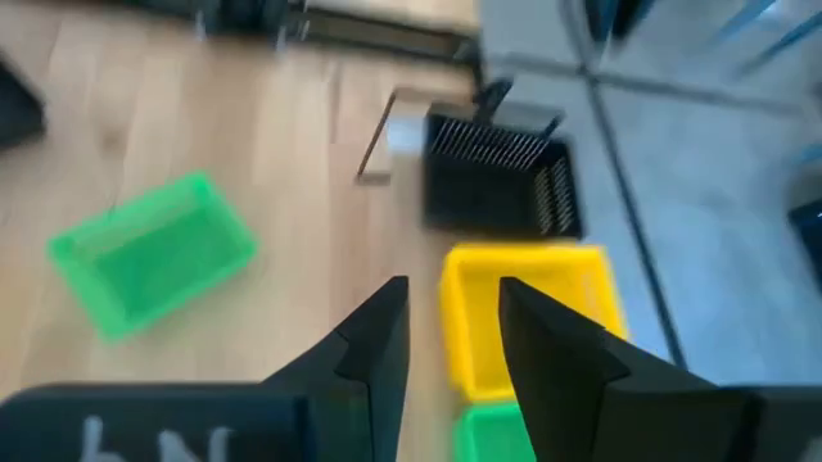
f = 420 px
(1) What's the sideways direction that gets the gripper clear of the black basket near x=501, y=191?
Solution: Left.
(2) From the camera's perspective, does the yellow basket near x=563, y=270 sit right or left of the hand?
Solution: Right.
(3) Toward the yellow basket near x=563, y=270, does the black basket near x=501, y=191 need to move up or down in the image?
Solution: Down.
